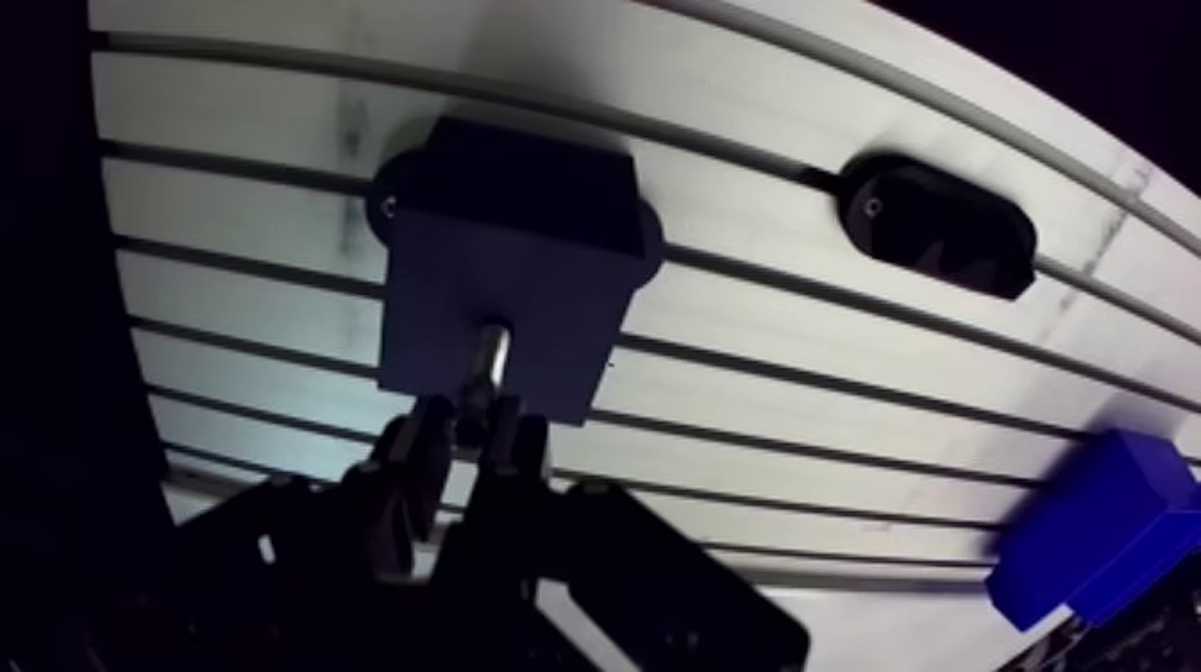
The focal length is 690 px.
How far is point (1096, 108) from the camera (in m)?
0.224
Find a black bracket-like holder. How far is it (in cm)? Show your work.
Position in the image: (515, 224)
Edges: (388, 247), (631, 296)
Span in the image = √((631 − 388)² + (296 − 247)²) = 248 px
Real span ≈ 7.4 cm
Depth = focal length × real span ÷ span in the image = 690 × 7.4 ÷ 248 = 20.6 cm
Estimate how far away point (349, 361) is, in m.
0.323
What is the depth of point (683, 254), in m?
0.286
